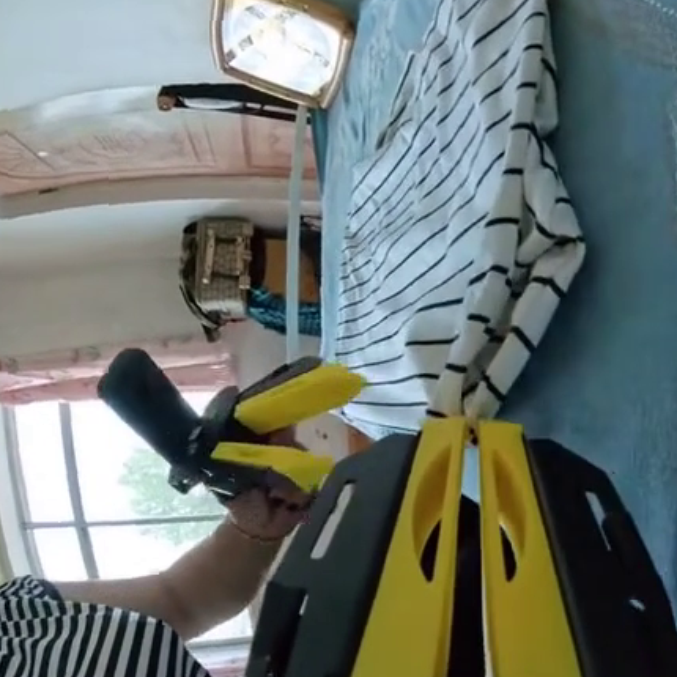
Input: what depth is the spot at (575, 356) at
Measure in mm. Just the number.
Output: 203
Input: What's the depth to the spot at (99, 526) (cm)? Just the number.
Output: 419.1
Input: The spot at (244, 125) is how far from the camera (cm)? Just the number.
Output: 219.0
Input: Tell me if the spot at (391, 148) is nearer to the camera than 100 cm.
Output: Yes.
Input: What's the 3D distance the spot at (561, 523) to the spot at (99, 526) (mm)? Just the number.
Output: 5228
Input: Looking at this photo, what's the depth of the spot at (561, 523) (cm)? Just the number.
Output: 7.1
